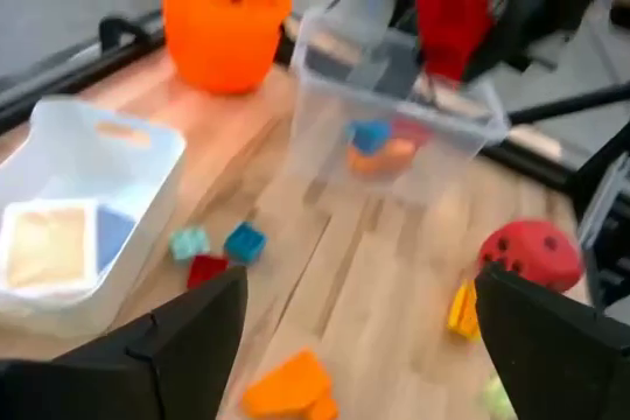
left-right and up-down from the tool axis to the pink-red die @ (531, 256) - 22 cm right; 13 cm down
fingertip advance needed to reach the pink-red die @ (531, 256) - 28 cm
